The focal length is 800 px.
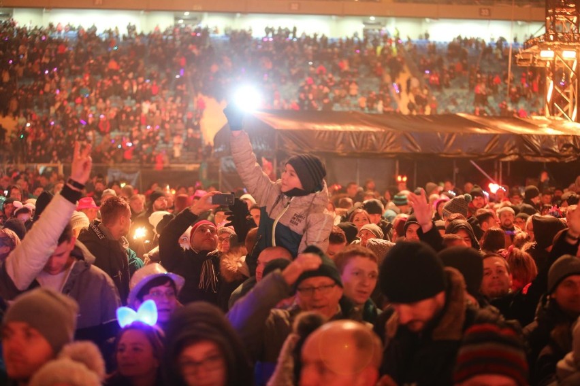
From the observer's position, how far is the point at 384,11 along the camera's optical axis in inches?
1531

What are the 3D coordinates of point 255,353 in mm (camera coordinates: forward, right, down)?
(3953, -169, 789)

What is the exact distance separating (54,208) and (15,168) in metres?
17.7

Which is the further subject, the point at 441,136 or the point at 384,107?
the point at 384,107

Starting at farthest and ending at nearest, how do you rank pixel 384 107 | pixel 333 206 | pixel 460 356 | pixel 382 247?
pixel 384 107
pixel 333 206
pixel 382 247
pixel 460 356

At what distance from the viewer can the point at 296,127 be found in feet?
57.0

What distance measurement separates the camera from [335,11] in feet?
127

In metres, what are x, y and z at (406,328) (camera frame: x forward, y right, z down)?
(3.48, 0.51, 0.59)

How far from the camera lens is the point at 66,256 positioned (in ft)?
15.0

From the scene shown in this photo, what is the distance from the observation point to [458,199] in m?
9.04

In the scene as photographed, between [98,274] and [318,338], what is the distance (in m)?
2.03

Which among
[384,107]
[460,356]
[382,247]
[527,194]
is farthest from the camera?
[384,107]

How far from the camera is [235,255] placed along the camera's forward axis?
6.30m

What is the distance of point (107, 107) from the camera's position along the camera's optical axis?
27.3 metres

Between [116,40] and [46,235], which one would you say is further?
[116,40]

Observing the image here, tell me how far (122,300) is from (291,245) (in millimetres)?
1473

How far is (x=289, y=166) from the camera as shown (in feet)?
18.1

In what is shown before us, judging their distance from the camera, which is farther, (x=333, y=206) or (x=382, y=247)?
(x=333, y=206)

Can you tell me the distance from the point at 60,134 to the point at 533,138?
14161 millimetres

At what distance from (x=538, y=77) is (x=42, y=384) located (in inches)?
1214

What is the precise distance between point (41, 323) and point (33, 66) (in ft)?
90.1

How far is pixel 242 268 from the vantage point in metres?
5.93

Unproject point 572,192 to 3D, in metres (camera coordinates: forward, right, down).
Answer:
(14.09, 4.95, -0.01)
